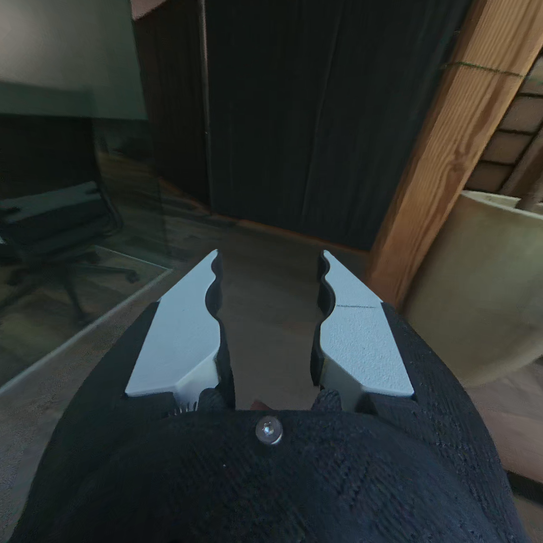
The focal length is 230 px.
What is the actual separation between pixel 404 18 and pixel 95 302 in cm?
256.9

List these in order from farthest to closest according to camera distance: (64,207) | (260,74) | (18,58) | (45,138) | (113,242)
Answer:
(260,74), (113,242), (64,207), (45,138), (18,58)

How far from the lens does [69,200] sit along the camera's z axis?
106.1cm

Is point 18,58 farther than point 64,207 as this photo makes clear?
No

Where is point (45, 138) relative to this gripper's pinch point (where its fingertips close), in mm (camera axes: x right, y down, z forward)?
(-890, -513, 746)

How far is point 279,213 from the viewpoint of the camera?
7.644ft

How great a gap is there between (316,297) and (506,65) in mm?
1277

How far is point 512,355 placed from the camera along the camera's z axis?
2.950 ft

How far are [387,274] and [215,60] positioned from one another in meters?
2.175

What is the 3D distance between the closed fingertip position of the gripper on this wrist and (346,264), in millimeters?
2019

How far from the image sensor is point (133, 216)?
56.08 inches

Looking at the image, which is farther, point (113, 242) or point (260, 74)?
point (260, 74)

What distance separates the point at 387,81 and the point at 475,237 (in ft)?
4.703

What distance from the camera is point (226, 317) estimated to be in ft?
4.440

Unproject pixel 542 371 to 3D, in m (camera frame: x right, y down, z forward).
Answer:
(1.551, 0.571, 1.305)

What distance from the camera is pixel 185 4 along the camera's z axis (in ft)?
6.073

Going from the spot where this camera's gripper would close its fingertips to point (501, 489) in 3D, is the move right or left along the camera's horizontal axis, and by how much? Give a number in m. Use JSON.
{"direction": "right", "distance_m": 0.046}

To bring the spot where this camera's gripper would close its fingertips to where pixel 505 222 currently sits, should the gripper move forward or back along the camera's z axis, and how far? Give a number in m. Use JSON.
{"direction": "forward", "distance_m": 0.597}

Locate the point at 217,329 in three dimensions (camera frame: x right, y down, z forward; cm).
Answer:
(-1.9, 2.0, 8.0)

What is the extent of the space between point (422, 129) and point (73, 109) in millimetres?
1312

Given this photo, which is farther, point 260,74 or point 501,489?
point 260,74

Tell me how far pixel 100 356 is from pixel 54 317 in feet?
1.355

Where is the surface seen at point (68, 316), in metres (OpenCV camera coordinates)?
(-1.089, 0.242, 1.222)

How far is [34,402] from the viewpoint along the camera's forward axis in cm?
88.1

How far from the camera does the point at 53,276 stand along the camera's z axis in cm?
121.7

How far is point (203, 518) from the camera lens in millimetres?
39

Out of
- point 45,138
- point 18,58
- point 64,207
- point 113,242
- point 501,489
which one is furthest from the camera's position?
point 113,242
